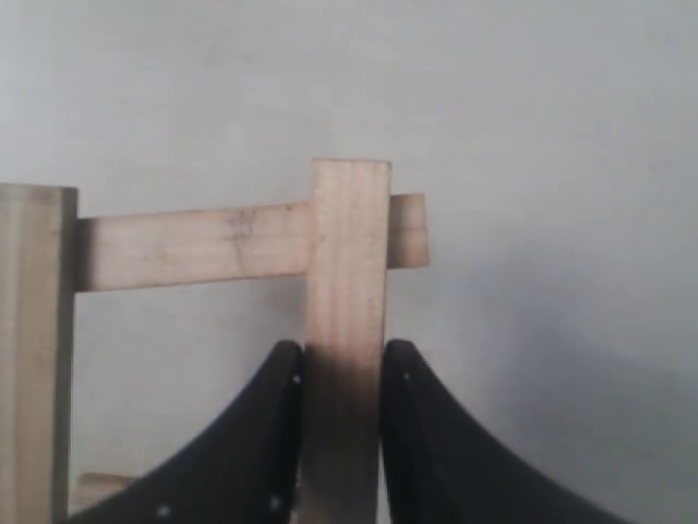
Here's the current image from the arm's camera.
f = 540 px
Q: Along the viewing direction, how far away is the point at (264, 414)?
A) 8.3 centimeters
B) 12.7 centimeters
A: A
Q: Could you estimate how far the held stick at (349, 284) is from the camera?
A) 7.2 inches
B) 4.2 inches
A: B
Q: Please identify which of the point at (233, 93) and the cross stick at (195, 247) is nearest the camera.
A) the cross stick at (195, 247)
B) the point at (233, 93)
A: A
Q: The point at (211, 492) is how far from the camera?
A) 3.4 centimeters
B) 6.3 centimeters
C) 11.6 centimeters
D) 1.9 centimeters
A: B
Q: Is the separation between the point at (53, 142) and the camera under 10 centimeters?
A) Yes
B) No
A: B
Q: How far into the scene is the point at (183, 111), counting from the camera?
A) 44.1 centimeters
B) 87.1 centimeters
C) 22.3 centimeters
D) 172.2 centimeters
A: C
